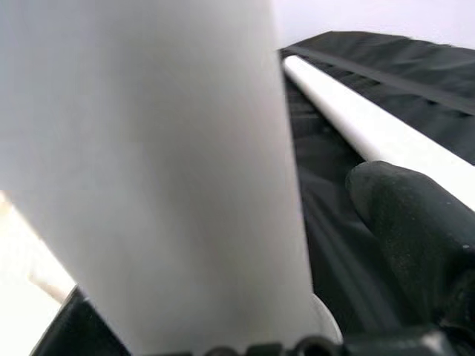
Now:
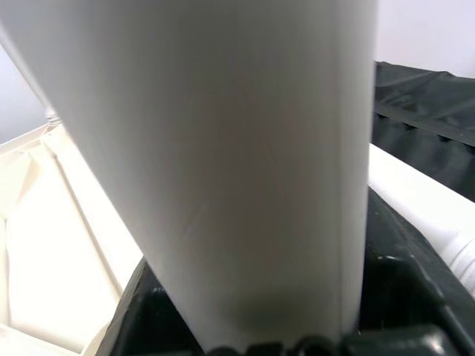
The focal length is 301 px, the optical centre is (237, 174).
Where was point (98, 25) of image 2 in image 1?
out of view
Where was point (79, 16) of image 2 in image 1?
out of view
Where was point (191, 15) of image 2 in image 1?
out of view
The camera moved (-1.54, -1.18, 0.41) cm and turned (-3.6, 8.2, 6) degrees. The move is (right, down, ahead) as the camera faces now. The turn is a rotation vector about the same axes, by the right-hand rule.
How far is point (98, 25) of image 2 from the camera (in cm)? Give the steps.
Same point in image 1: out of view, so can't triangulate
Depth ≈ 4.5 cm
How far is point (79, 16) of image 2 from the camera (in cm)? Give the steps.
Same point in image 1: out of view, so can't triangulate
Depth ≈ 4.5 cm
